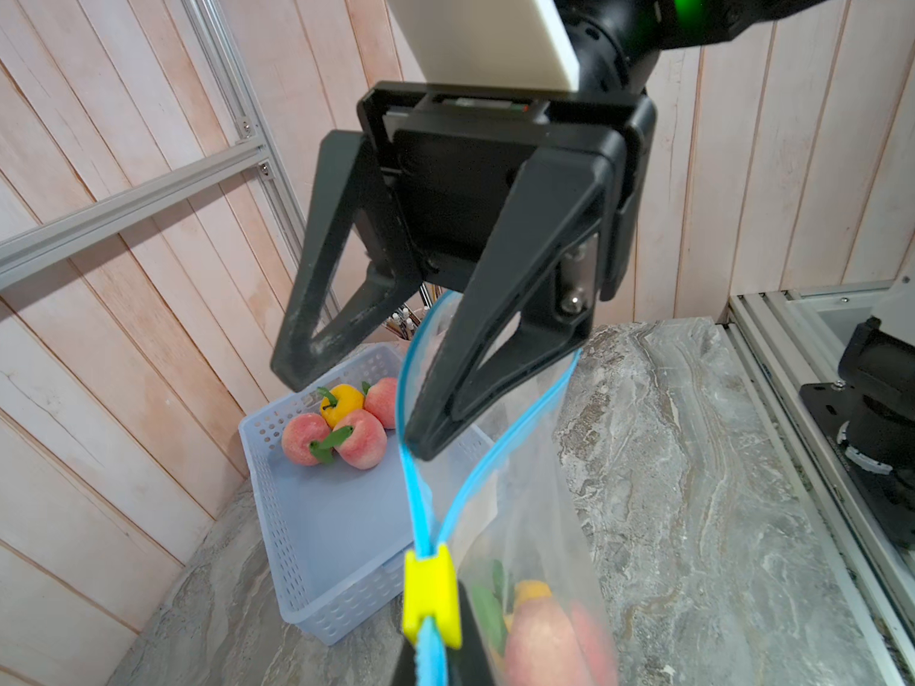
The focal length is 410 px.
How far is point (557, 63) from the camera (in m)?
0.115
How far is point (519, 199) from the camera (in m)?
0.104
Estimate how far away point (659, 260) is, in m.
0.638
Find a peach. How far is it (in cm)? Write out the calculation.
Pixel: (361, 450)
Edge pixels: (343, 417), (379, 462)
Size in the image = √((379 - 343)² + (462 - 417)²) = 58 px
Physical size ≈ 7.4 cm
Distance from the camera = focal length · physical size / size in the image = 410 · 7.4 / 58 = 52.3 cm
